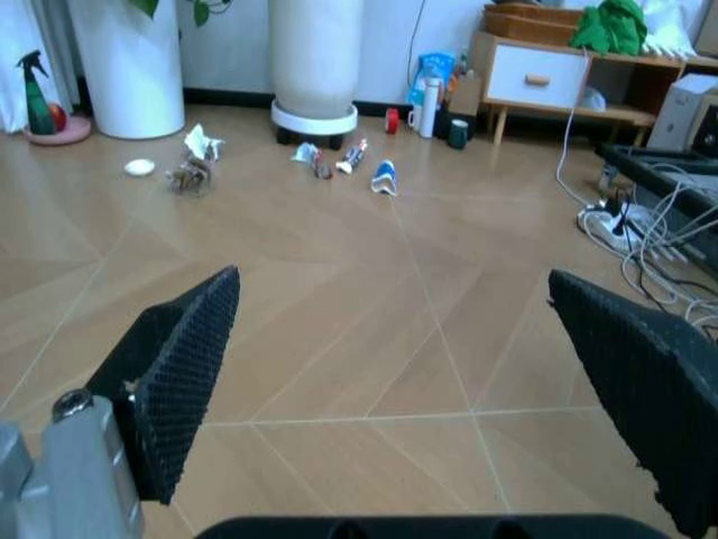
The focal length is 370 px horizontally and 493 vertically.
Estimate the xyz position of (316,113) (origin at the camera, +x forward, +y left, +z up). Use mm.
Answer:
(1509, 166, 490)

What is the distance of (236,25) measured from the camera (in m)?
1.809

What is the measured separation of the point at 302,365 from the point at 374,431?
0.178 metres

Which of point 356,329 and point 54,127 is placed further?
point 54,127

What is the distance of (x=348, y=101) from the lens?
1.565 m

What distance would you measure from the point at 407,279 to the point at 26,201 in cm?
111.4

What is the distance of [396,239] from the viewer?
1101 mm

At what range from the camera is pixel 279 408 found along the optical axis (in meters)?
0.638

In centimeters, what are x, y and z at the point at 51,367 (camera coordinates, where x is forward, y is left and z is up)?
(64.4, 55.6, -13.4)

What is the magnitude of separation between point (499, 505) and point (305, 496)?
0.989 feet

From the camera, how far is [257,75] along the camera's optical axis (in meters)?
1.907

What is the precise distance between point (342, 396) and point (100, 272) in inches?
24.93

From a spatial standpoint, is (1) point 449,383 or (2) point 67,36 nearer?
(1) point 449,383

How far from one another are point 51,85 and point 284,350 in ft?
4.572

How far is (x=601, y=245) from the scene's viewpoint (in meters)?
1.208

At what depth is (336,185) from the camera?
1330mm

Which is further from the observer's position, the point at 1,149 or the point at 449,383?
the point at 1,149

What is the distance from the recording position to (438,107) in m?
1.834

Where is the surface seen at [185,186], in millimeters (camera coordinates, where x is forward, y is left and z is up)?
(1154, 551, 201)

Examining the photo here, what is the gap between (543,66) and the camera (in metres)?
1.737

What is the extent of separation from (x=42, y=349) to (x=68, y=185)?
63.6 cm

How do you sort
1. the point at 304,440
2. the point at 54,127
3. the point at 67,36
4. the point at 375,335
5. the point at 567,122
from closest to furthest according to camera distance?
the point at 304,440 < the point at 375,335 < the point at 54,127 < the point at 67,36 < the point at 567,122

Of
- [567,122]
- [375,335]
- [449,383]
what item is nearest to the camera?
[449,383]
